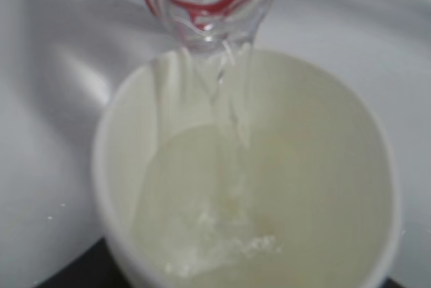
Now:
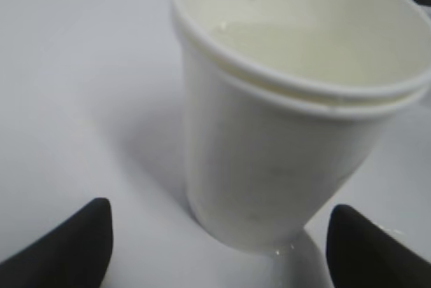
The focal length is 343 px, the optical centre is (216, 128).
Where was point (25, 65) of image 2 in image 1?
out of view
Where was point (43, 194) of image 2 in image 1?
out of view
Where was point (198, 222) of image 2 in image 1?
out of view
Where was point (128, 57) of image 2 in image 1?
out of view
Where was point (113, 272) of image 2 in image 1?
out of view
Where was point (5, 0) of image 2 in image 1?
out of view
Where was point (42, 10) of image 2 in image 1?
out of view
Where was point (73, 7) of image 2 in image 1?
out of view
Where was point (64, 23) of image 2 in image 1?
out of view
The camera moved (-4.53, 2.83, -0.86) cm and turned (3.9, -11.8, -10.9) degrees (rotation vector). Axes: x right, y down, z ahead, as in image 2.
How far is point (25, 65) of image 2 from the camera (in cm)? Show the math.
Match in image 1: out of view, so can't triangulate
Depth by eye: about 18.3 cm
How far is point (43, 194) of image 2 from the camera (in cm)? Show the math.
Match in image 1: out of view, so can't triangulate
Depth by eye: about 12.5 cm
